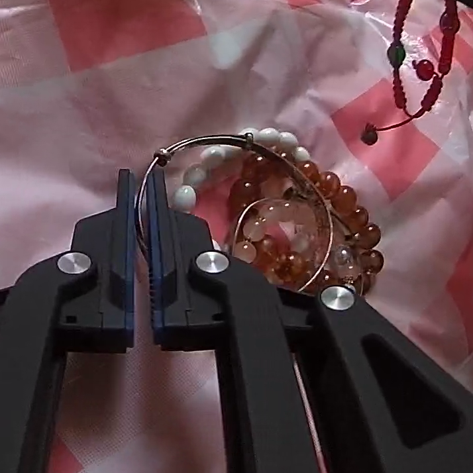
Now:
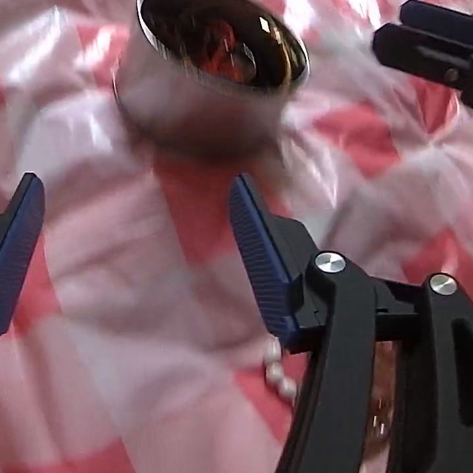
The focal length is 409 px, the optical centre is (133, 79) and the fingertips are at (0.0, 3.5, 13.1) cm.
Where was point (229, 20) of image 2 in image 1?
out of view
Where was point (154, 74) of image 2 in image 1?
out of view
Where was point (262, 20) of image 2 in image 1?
out of view
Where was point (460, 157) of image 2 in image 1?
[385, 25]
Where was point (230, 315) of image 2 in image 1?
[125, 140]
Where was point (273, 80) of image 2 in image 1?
out of view
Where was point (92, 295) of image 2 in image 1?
out of view
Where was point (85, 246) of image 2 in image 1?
out of view
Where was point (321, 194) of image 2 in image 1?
[238, 5]
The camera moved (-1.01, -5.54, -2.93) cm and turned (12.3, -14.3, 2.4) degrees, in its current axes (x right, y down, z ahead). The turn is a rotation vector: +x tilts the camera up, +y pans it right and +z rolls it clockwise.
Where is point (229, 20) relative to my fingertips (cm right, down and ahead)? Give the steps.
In image 1: out of view, so can't triangulate
Estimated depth ≈ 24.4 cm
Right of the camera ≈ 5.9 cm
Down from the camera ≈ -3.6 cm
From the fingertips = (right, down, depth) - fingertips = (5.9, -3.6, 24.4) - (0.0, 3.5, 13.1) = (5.9, -7.1, 11.3) cm
Between the fingers? no
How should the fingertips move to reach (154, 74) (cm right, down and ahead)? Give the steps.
In image 1: out of view, so can't triangulate
Estimated depth ≈ 18.4 cm
Right of the camera = (x - centre x) × depth / focal length = (154 - 133) × 18.4 / 409 = 0.9 cm
Down from the camera = (y - centre y) × depth / focal length = (74 - 79) × 18.4 / 409 = -0.2 cm
From the fingertips = (right, down, depth) - fingertips = (0.9, -0.2, 18.4) - (0.0, 3.5, 13.1) = (0.9, -3.7, 5.3) cm
Between the fingers? no
